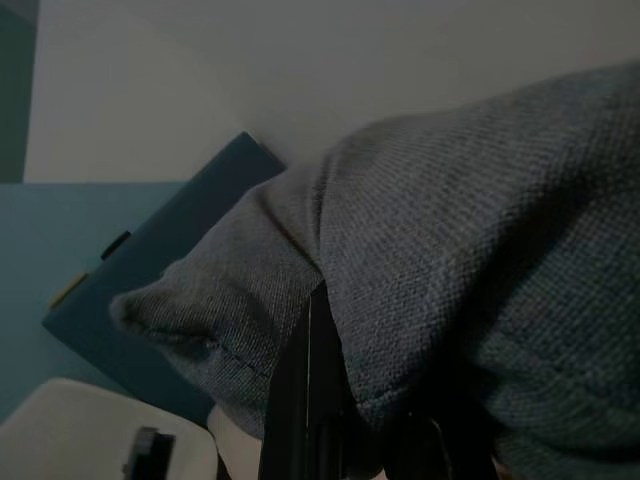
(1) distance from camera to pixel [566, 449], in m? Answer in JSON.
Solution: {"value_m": 0.065}
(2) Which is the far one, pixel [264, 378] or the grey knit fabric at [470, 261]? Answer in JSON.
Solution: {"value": "pixel [264, 378]"}
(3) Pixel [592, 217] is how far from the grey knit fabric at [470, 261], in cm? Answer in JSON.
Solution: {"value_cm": 1.8}
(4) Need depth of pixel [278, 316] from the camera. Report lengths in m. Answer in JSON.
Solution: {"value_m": 0.103}
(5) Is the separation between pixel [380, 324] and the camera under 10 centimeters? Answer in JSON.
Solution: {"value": true}
